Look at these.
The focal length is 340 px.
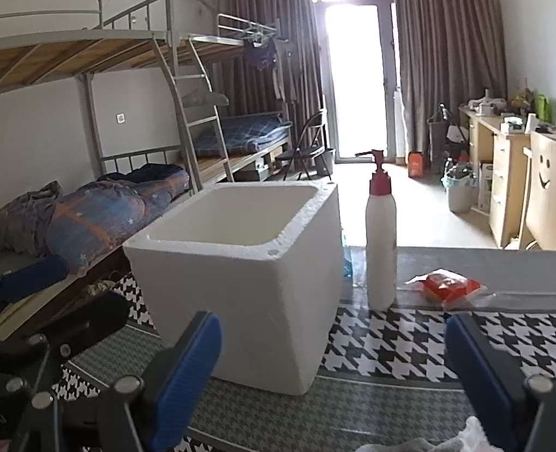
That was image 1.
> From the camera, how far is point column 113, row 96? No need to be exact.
~2.5 m
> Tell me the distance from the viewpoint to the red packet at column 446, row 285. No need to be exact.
~0.4 m
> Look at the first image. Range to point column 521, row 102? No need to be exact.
~2.0 m
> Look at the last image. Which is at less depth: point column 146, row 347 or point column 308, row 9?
Point column 146, row 347
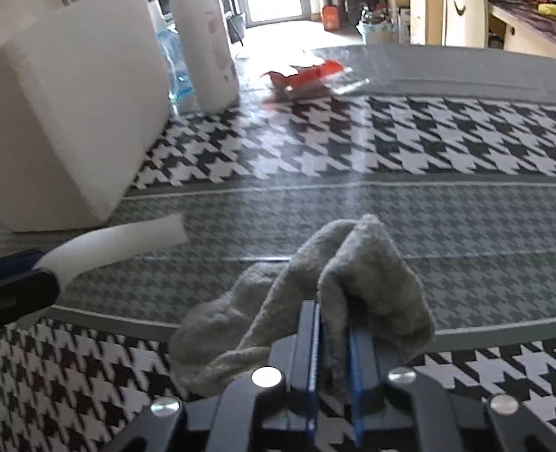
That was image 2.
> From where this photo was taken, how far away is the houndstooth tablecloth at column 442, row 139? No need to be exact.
~0.2 m
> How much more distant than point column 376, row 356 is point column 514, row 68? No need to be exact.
~0.2 m
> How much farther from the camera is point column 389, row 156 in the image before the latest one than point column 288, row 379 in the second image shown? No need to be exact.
3.7 m
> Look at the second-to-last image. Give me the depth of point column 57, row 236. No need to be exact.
~1.2 m
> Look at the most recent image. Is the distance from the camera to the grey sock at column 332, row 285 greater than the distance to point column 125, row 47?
No
